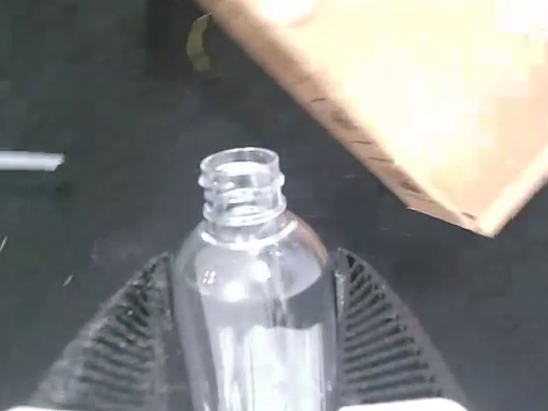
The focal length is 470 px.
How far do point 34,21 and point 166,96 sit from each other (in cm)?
5.5

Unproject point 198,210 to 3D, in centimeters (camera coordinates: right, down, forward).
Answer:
(-3.2, 0.2, 19.7)

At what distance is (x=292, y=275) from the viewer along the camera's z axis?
112 millimetres

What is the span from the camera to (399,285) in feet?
0.701

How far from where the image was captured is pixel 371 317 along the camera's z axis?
103 mm

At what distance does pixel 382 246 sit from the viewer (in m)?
0.210

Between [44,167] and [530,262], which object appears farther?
[530,262]

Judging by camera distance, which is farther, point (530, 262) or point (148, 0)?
point (530, 262)

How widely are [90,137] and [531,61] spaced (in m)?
0.189

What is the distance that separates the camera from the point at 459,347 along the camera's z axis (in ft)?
0.727

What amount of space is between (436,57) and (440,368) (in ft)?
0.497

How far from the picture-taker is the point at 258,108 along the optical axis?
0.640 feet

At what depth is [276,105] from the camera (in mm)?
196

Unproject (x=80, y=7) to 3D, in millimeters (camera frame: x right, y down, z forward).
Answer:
(-74, -75, 181)

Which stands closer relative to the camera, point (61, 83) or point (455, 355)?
point (61, 83)

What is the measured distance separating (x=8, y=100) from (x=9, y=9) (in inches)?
1.32

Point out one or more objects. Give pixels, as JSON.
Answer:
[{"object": "clear bottle", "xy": [247, 276]}]

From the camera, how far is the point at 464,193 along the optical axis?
7.05 inches
